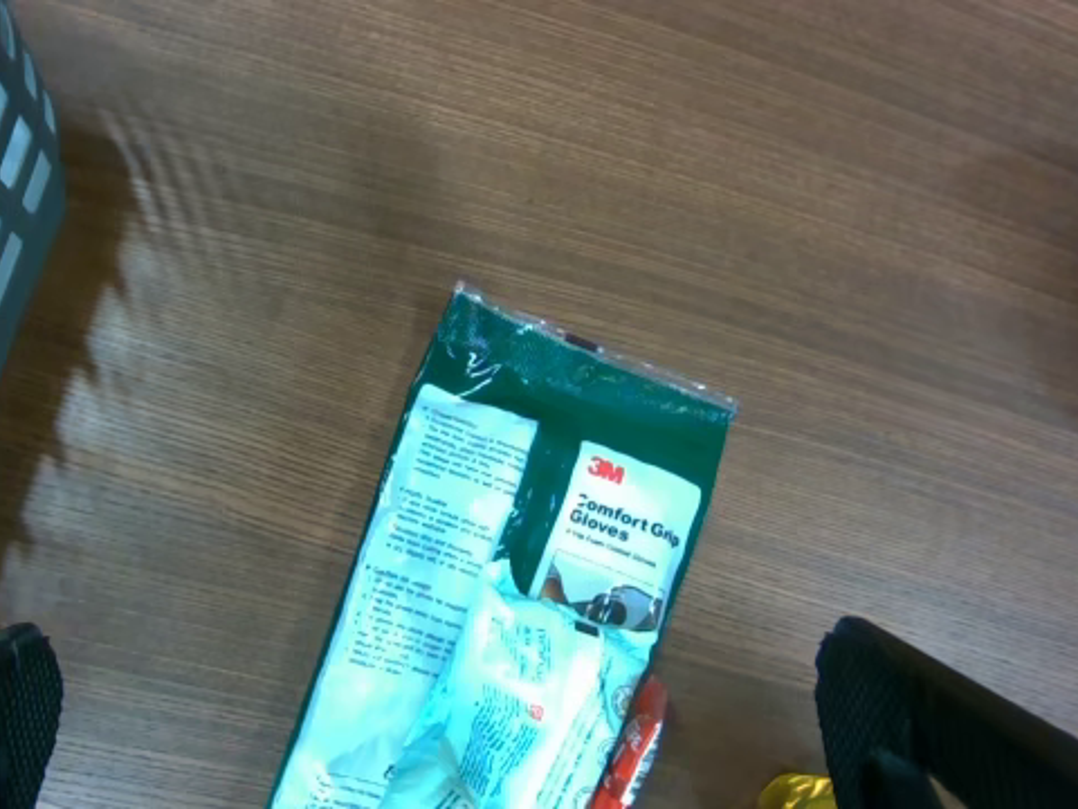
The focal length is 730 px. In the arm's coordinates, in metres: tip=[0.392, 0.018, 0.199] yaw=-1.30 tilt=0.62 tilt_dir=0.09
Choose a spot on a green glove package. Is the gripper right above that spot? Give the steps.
Green glove package: pixel (551, 565)
Going straight down, the gripper lands at: (376, 564)
Offset right in the picture ~ 0.070 m
Offset up in the picture ~ -0.001 m
Picture right, in the arm's axes = (cos(yaw), sin(yaw)) = (cos(-1.30), sin(-1.30)) = (0.267, -0.964)
Picture up, in the arm's axes = (-sin(yaw), cos(yaw)) = (0.964, 0.267)
Move = offset right * picture right + offset up * picture up = 0.070 * (0.267, -0.964) + (-0.001) * (0.964, 0.267) = (0.018, -0.068) m
New position = tip + move = (0.392, 0.018) + (0.018, -0.068) = (0.410, -0.050) m
Distance to move = sqrt(0.018**2 + (-0.068)**2) = 0.070 m
Lined up (within 0.02 m)? 0.070 >= 0.02, so no
